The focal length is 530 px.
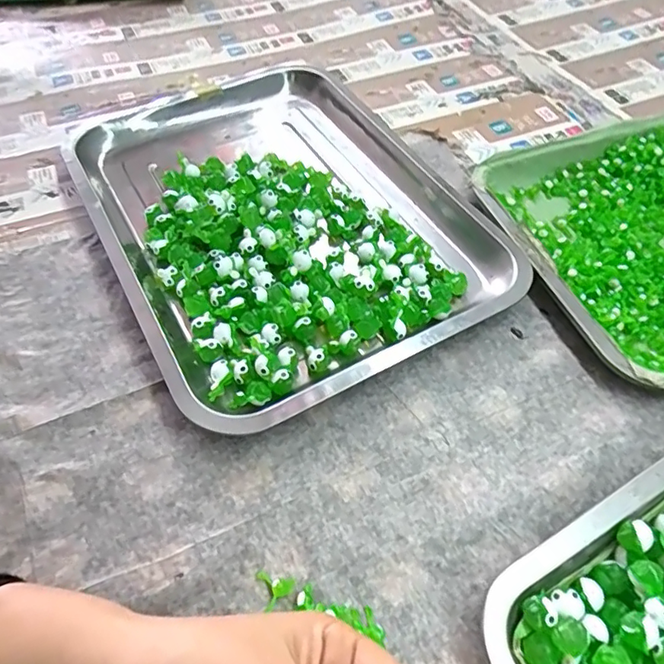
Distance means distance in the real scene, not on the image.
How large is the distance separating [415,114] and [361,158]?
9.7 centimetres

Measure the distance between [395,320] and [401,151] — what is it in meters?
0.179

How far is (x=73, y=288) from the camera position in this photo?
390 mm

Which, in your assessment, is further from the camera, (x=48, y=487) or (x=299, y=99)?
(x=299, y=99)

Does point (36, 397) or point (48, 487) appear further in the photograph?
point (36, 397)

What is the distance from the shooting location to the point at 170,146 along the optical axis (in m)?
0.488

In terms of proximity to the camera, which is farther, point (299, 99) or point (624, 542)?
point (299, 99)

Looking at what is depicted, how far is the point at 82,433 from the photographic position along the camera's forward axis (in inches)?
12.66

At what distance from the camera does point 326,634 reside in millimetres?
200

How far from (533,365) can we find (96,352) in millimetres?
293

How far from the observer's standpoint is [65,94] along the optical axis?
1.784 ft

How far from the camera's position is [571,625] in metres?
0.243

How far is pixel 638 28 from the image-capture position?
63.7cm

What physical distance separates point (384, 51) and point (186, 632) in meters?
0.603

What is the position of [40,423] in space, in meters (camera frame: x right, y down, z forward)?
(-0.178, 0.056, 0.325)

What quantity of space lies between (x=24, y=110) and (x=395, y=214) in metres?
0.402

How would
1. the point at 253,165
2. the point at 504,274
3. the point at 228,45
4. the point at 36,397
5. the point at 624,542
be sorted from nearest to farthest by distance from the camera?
1. the point at 624,542
2. the point at 36,397
3. the point at 504,274
4. the point at 253,165
5. the point at 228,45

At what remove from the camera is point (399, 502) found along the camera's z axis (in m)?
0.299

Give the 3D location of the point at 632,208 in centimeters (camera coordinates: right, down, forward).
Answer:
(23.6, -9.7, 41.9)

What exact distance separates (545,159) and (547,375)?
0.217 m

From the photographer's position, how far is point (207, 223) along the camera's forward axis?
1.325ft

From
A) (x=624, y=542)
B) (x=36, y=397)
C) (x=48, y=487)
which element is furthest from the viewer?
(x=36, y=397)

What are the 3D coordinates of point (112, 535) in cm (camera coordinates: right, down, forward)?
(-11.8, 11.0, 28.7)
